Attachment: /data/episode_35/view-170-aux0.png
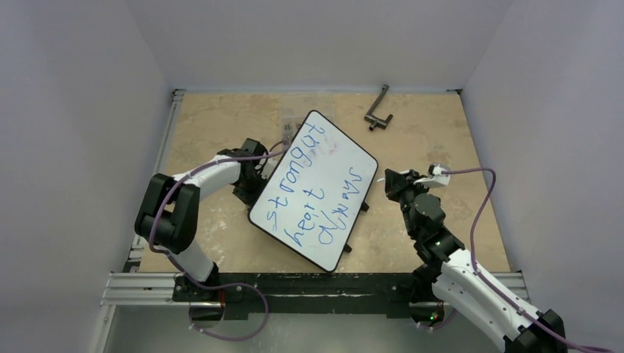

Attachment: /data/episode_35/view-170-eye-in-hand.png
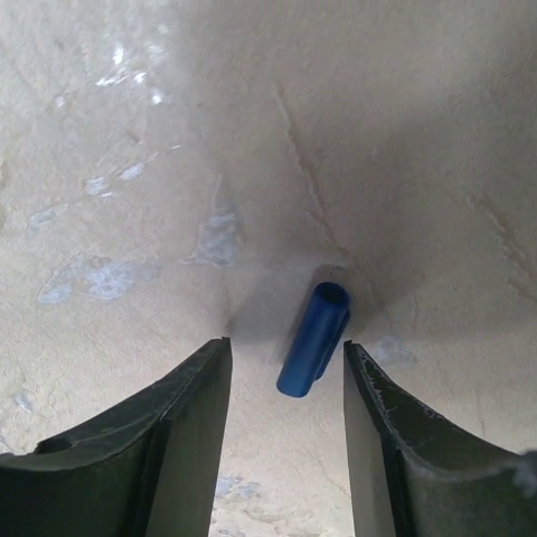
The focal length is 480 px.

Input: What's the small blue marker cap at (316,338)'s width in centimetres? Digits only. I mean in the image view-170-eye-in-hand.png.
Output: 1.3
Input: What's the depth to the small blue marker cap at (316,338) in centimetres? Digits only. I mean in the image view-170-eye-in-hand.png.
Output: 14.6
